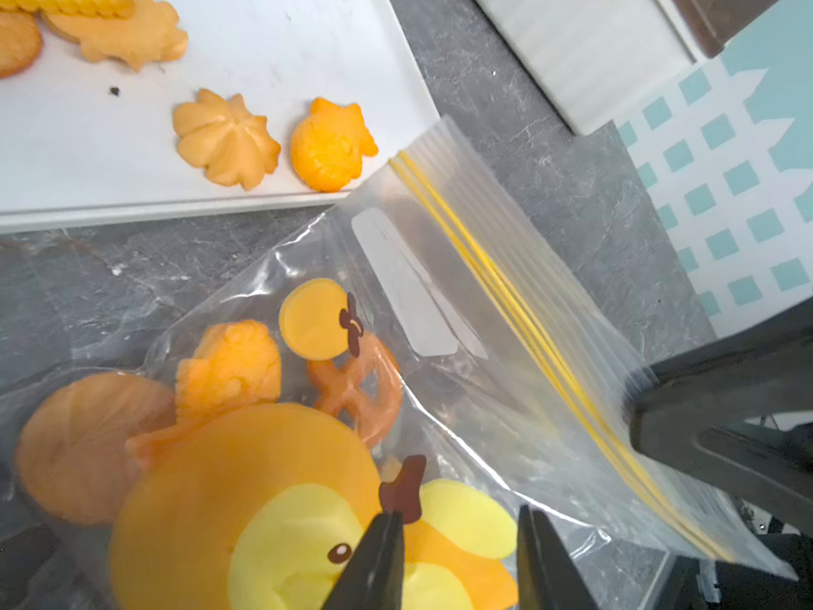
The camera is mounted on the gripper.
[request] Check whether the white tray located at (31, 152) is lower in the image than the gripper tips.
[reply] No.
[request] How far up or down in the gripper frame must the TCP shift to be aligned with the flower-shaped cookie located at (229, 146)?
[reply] 54 millimetres up.
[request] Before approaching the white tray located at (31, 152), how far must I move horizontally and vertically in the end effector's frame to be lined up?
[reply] 143 millimetres left, 59 millimetres up.
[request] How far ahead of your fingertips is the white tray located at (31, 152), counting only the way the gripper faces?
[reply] Roughly 89 millimetres.
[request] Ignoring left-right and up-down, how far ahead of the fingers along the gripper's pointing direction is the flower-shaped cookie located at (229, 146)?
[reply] Roughly 129 millimetres.
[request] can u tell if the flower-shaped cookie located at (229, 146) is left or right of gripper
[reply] Left.
